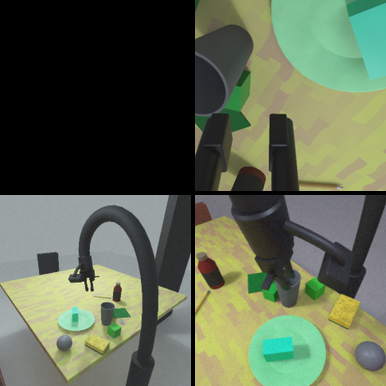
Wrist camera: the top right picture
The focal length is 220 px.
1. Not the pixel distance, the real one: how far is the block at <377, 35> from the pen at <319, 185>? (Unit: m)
0.316 meters
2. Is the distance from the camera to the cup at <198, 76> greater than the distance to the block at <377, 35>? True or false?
True
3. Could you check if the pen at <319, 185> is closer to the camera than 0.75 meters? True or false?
True
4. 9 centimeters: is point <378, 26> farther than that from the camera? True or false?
True
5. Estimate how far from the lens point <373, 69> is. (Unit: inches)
8.9 inches
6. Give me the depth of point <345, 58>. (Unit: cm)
28.3 centimeters
